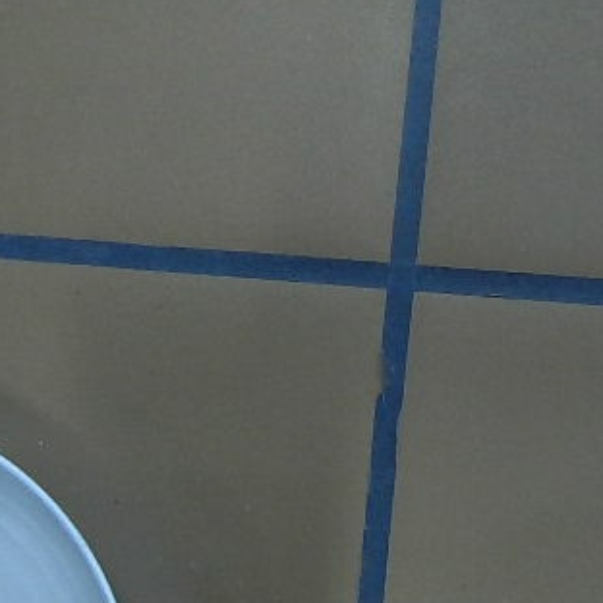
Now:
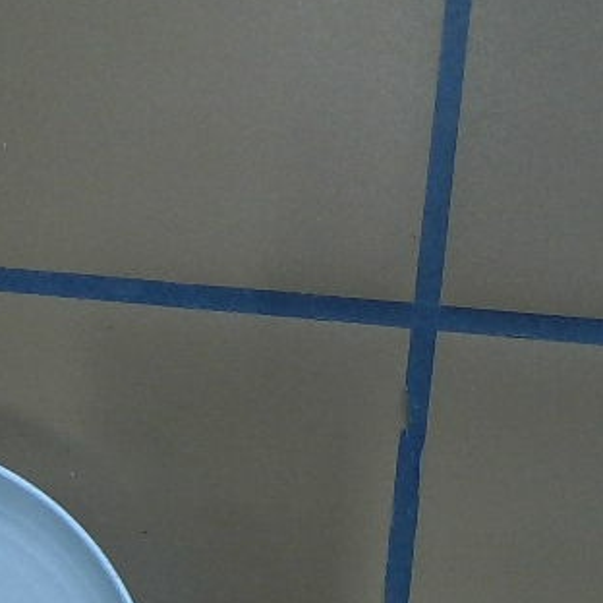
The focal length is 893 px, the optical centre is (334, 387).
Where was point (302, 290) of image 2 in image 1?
[275, 251]
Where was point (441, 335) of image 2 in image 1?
[418, 295]
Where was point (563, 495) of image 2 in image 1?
[544, 459]
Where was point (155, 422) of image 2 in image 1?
[125, 388]
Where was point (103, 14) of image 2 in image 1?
out of view
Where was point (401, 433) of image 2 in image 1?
[377, 397]
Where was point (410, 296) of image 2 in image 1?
[386, 256]
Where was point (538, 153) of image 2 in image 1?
[517, 106]
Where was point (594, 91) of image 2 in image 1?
[575, 41]
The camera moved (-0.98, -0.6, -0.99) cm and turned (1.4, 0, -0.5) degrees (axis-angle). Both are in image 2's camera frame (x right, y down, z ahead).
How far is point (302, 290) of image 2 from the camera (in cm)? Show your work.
In image 1: (275, 251)
Lens distortion: small
Corrected for the turn = (275, 251) rotated by (-1.4, 0, 0.5) degrees = (276, 273)
Disparity in x = 276 - 302 = -26 px
Pixels from centre = 276 - 334 = -58 px
Depth = (focal length × move right - pixels from centre × move ahead) / disparity = (893 × (-0.98) - (-58) × (-0.99)) / (-26) = (-875.14 - 57.42) / (-26) = -932.56 / (-26) = 35.9 cm
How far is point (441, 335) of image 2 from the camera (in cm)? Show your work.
In image 1: (418, 295)
Lens distortion: small
Corrected for the turn = (418, 295) rotated by (-1.4, 0, 0.5) degrees = (419, 318)
Disparity in x = 419 - 441 = -22 px
Pixels from centre = 419 - 334 = 85 px
Depth = (focal length × move right - pixels from centre × move ahead) / disparity = (893 × (-0.98) - 85 × (-0.99)) / (-22) = (-875.14 - (-84.15)) / (-22) = -790.99 / (-22) = 36.0 cm
